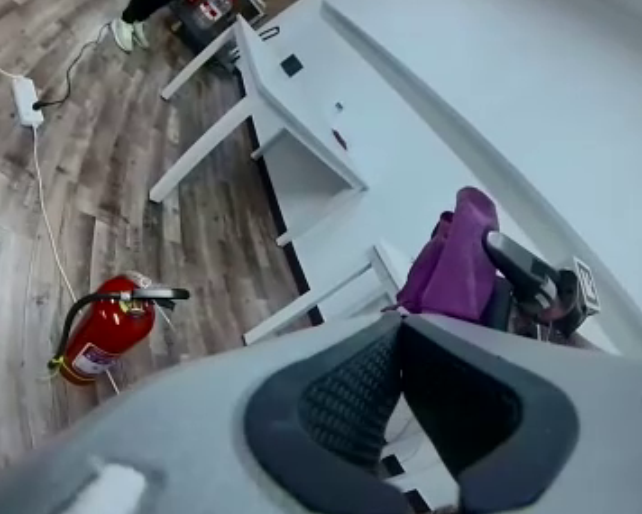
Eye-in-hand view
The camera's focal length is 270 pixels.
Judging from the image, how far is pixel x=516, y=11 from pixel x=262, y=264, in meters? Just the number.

2.456

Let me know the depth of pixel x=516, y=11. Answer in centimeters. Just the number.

106.3

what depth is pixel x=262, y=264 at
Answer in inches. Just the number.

65.1

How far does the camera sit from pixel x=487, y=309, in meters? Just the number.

0.238

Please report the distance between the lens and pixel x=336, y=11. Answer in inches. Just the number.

83.7

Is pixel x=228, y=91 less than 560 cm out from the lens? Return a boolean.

true

